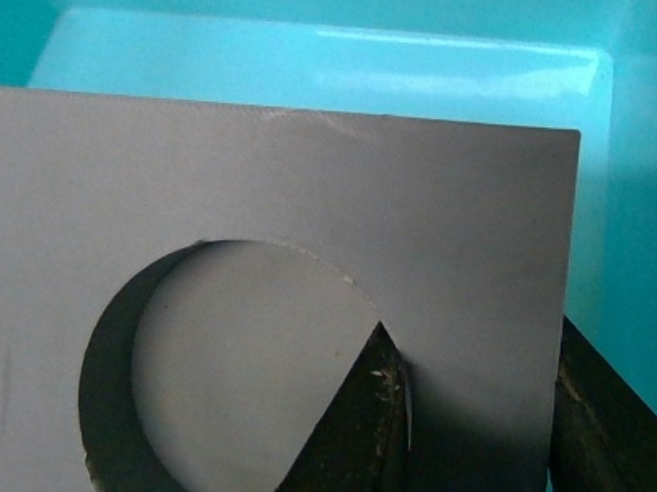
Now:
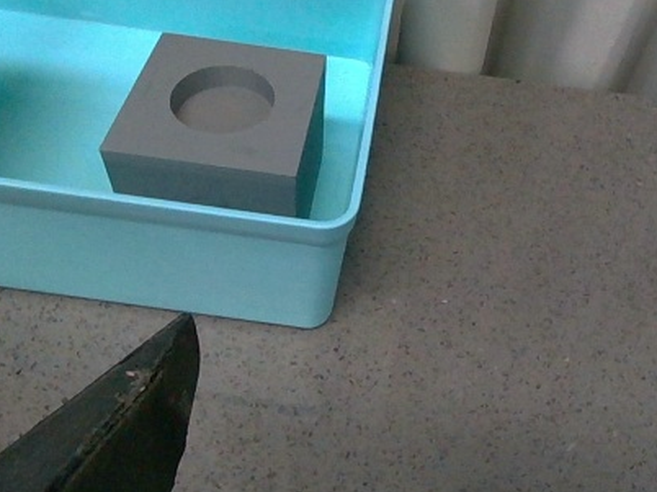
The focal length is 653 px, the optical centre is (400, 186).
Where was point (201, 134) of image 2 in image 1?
hidden
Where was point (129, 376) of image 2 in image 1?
on the gripper
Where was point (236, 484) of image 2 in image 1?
out of view
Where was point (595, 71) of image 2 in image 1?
out of view
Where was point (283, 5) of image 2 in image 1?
out of view
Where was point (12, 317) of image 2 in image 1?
out of view
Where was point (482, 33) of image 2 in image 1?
out of view
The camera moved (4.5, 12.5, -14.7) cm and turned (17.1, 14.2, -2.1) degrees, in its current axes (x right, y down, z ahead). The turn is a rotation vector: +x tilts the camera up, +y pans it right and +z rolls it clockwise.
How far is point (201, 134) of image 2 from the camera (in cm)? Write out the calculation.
In image 1: hidden, so can't triangulate
Estimated depth ≈ 30.3 cm
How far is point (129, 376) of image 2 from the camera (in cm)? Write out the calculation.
In image 1: it moves with the camera, so can't triangulate
Estimated depth ≈ 8.2 cm
